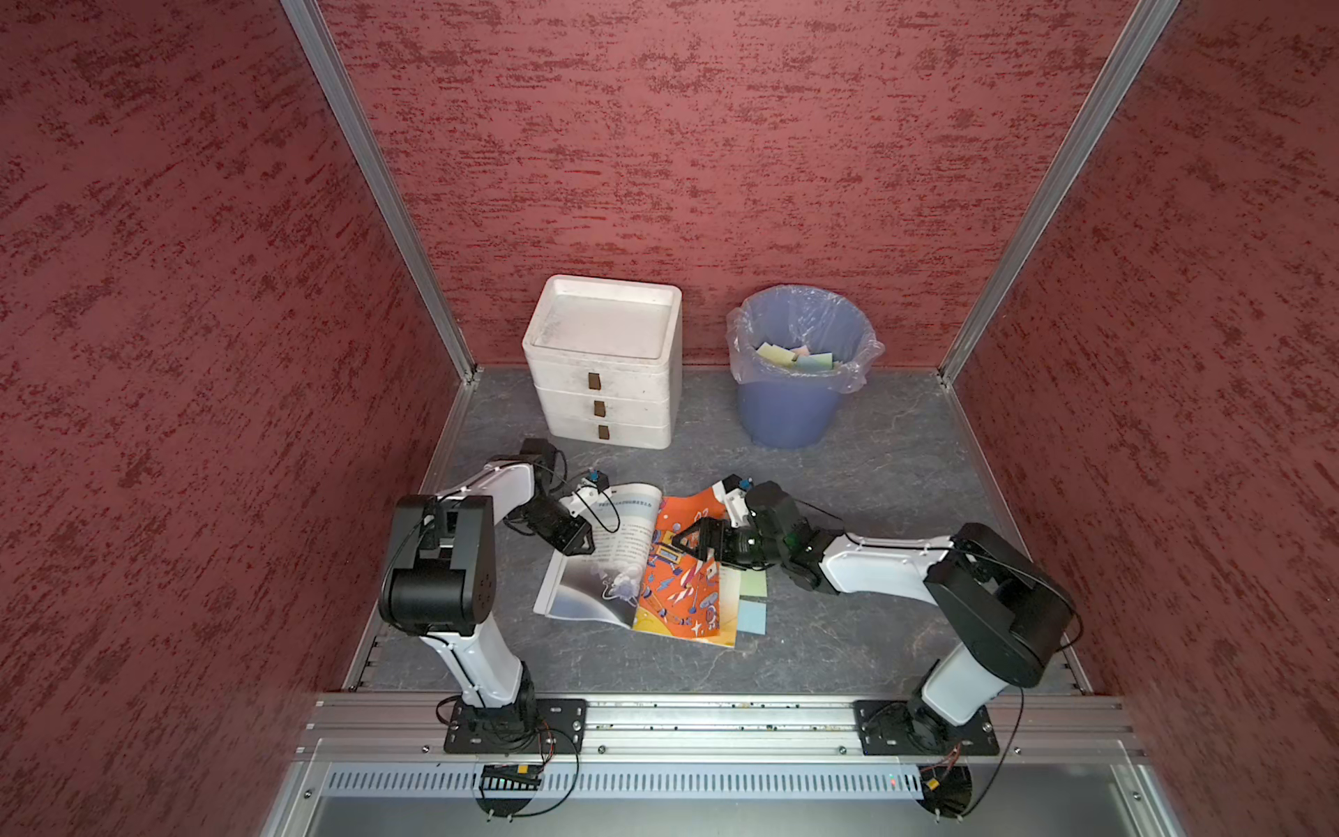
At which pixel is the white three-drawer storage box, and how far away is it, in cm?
(607, 367), 90.8 cm
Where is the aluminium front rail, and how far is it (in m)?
(637, 730), 0.766 m
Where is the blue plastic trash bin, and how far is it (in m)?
(794, 374), 0.845 m
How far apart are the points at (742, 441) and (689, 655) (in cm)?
44.6
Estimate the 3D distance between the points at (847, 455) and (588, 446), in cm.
55.4
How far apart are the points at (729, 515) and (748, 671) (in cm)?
25.2
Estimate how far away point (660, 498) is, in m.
0.989
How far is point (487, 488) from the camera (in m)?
0.581
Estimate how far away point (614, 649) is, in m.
0.829
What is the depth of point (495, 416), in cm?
114.7
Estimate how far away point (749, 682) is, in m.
0.798
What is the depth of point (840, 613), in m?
0.867
